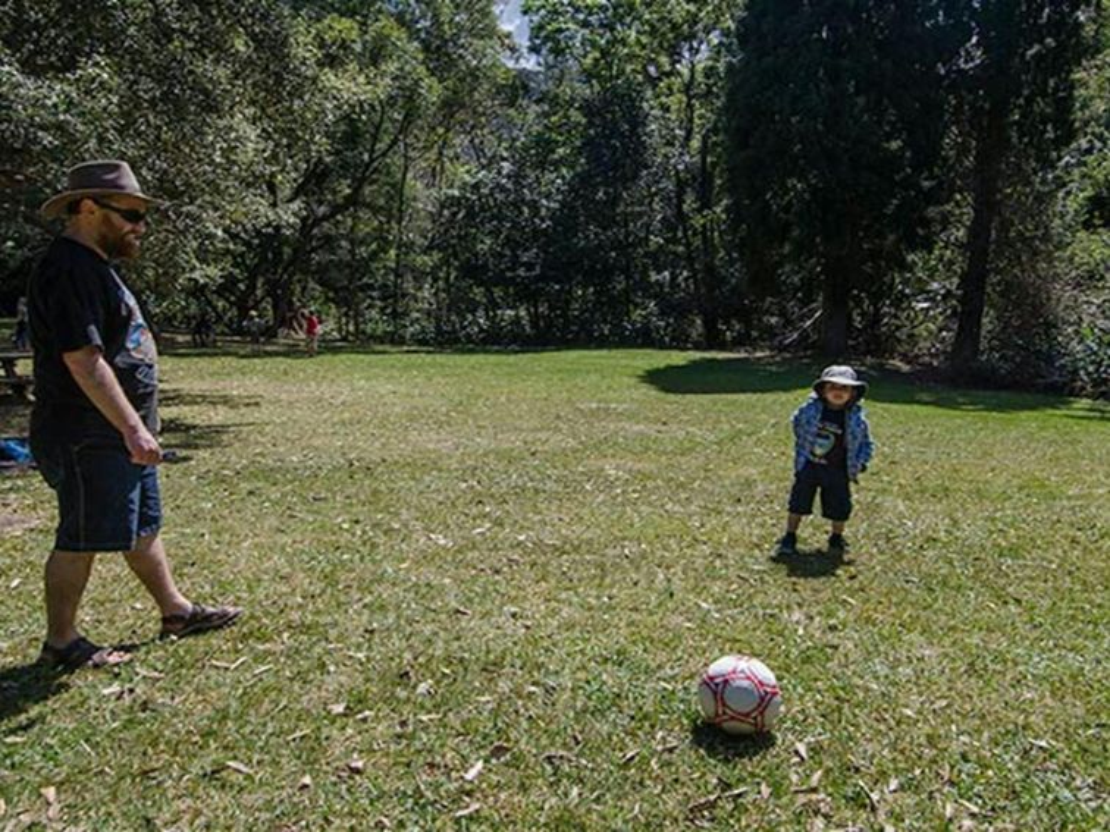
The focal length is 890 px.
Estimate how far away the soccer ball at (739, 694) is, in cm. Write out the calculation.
Edges: (695, 693), (781, 693)
Physical size ~ 32.0 cm
Apparent size = 781 - 695 = 86 px
Depth = focal length * physical size / apparent size = 890 * 32.0 / 86 = 331.2 cm
